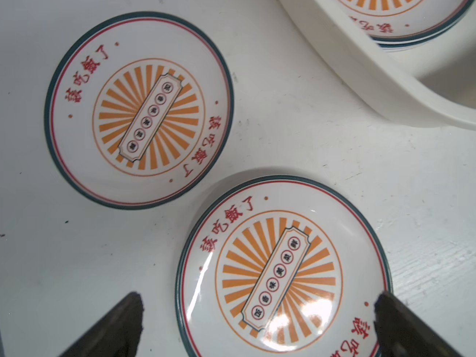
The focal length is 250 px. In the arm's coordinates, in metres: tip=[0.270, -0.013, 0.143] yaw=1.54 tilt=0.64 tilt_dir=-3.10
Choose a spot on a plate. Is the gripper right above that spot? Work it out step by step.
Plate: at (285, 275)
Where the gripper would land: (262, 250)
Gap right in the image ≈ 0.021 m
Gap up in the image ≈ -0.019 m
Image right, in the arm's axes = (cos(yaw), sin(yaw)) = (cos(1.54), sin(1.54)) = (0.031, 1.000)
Image up, in the arm's axes = (-sin(yaw), cos(yaw)) = (-1.000, 0.031)
Move = gap right · image right + gap up · image up = 0.021 · (0.031, 1.000) + (-0.019) · (-1.000, 0.031) = (0.020, 0.020) m
New position = tip + move = (0.270, -0.013) + (0.020, 0.020) = (0.290, 0.007) m
Distance to move = √(0.020² + 0.020²) = 0.028 m
Lined up (within 0.02 m)? 0.028 ≥ 0.02, so no
